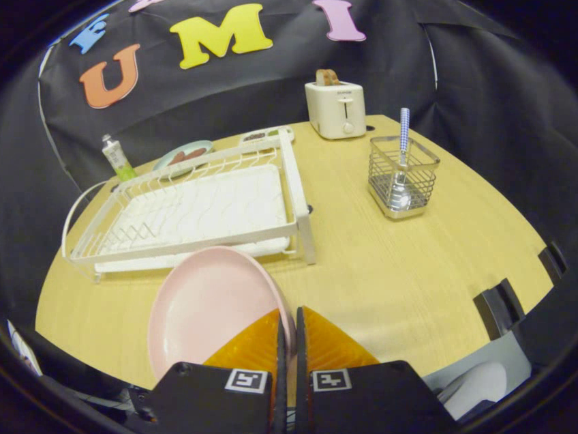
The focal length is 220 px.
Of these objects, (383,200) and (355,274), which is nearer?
(355,274)

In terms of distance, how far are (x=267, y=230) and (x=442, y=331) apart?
21.8 cm

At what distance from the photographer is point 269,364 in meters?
0.08

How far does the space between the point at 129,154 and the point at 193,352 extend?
933 mm

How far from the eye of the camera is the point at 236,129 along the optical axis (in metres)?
0.75

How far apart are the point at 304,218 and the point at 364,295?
11.5 centimetres

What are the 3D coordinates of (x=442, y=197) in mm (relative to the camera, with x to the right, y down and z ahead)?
(262, -41, 307)

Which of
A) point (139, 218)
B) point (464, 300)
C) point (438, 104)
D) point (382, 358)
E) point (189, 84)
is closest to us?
point (382, 358)

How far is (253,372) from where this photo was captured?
0.06 m

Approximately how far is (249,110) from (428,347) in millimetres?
861

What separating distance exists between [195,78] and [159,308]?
0.81m

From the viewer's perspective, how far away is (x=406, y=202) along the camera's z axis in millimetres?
280

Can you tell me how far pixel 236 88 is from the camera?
2.088ft

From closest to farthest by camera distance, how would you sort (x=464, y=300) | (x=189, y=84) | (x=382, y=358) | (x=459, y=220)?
(x=382, y=358), (x=464, y=300), (x=459, y=220), (x=189, y=84)

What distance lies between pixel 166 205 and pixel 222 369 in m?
0.42

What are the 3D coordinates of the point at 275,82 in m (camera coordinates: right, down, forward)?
(-0.052, -0.551, 0.638)

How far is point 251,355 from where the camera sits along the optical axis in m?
0.08

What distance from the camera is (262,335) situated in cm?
10.6

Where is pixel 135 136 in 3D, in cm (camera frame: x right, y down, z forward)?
(-62.6, -38.1, 67.0)

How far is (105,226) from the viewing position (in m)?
0.42

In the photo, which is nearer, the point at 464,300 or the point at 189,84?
the point at 464,300

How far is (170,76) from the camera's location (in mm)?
542

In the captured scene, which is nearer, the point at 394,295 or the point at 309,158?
the point at 394,295
